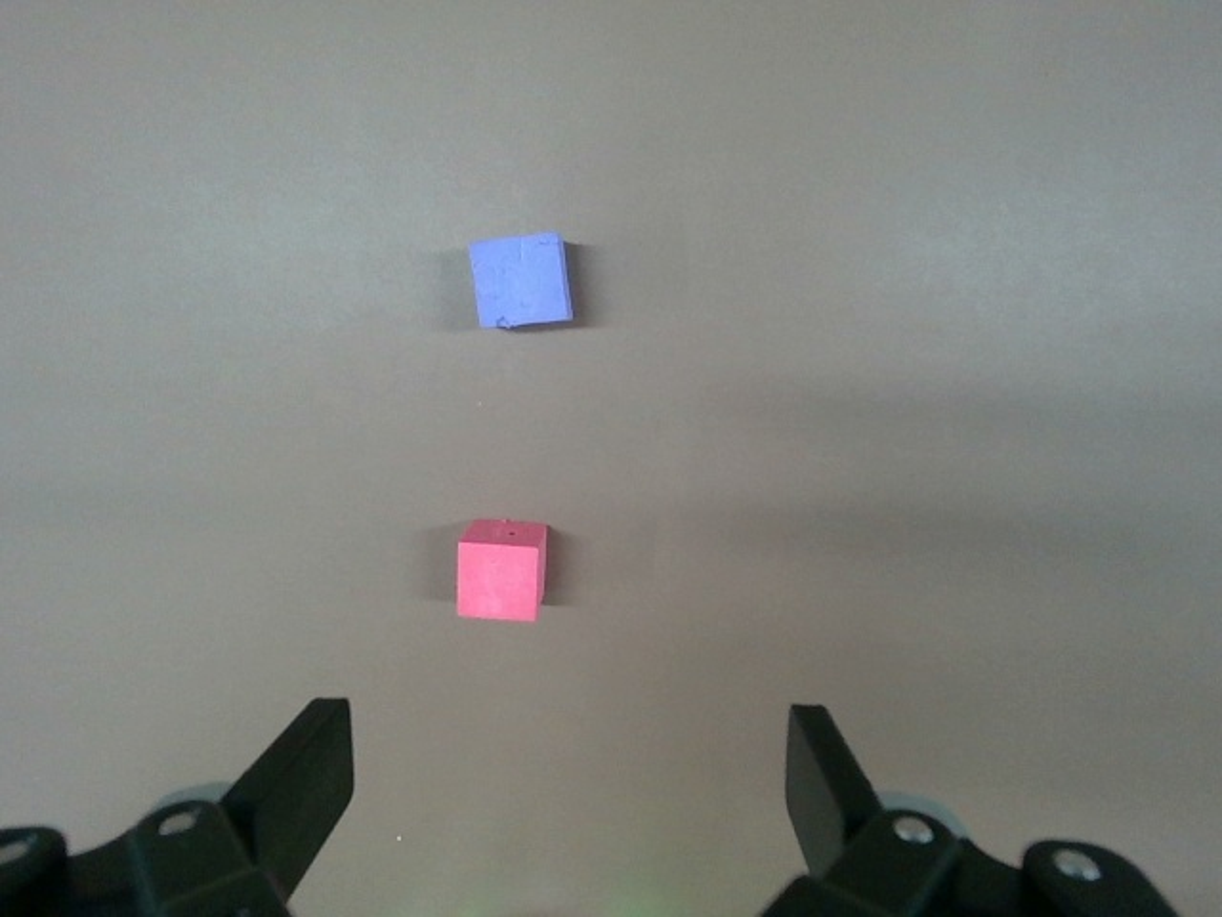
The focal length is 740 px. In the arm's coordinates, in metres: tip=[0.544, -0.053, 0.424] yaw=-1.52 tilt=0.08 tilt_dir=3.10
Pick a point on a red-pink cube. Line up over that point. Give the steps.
Red-pink cube: at (503, 554)
Spot straight below the gripper: (608, 456)
Gap right in the picture ≈ -0.078 m
Gap up in the picture ≈ -0.063 m
Picture right, in the arm's axes = (cos(yaw), sin(yaw)) = (cos(-1.52), sin(-1.52)) = (0.051, -0.999)
Picture up, in the arm's axes = (-sin(yaw), cos(yaw)) = (0.999, 0.051)
Move = gap right * picture right + gap up * picture up = -0.078 * (0.051, -0.999) + (-0.063) * (0.999, 0.051) = (-0.067, 0.075) m
New position = tip + move = (0.544, -0.053) + (-0.067, 0.075) = (0.477, 0.022) m
Distance to move = sqrt((-0.067)^2 + 0.075^2) = 0.101 m
Lined up before the move (within 0.02 m)? 0.101 >= 0.02, so no
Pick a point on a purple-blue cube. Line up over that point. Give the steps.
Purple-blue cube: at (520, 272)
Spot straight below the gripper: (608, 456)
Gap right in the picture ≈ -0.056 m
Gap up in the picture ≈ 0.138 m
Picture right, in the arm's axes = (cos(yaw), sin(yaw)) = (cos(-1.52), sin(-1.52)) = (0.051, -0.999)
Picture up, in the arm's axes = (-sin(yaw), cos(yaw)) = (0.999, 0.051)
Move = gap right * picture right + gap up * picture up = -0.056 * (0.051, -0.999) + 0.138 * (0.999, 0.051) = (0.135, 0.063) m
New position = tip + move = (0.544, -0.053) + (0.135, 0.063) = (0.679, 0.010) m
Distance to move = sqrt(0.135^2 + 0.063^2) = 0.149 m
Lined up before the move (within 0.02 m)? 0.149 >= 0.02, so no
